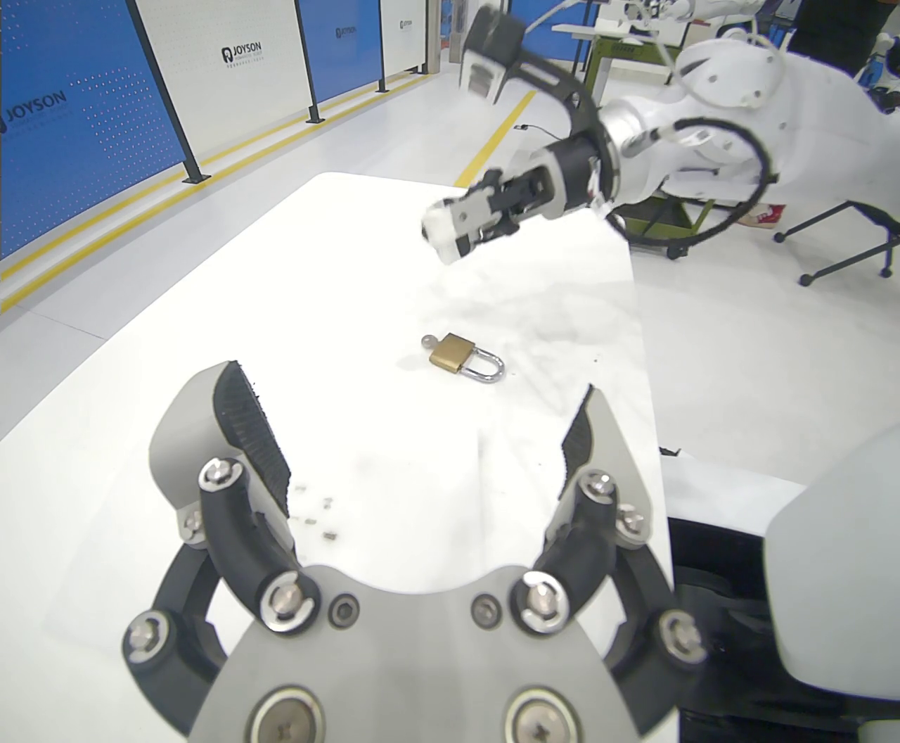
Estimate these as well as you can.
The padlock at pixel (451, 352) is how far from the camera? Roughly is fine.
=> Approximately 355 millimeters.
Along its longest axis, how long is the padlock at pixel (451, 352)? Roughly is fine.
=> Approximately 97 millimeters.
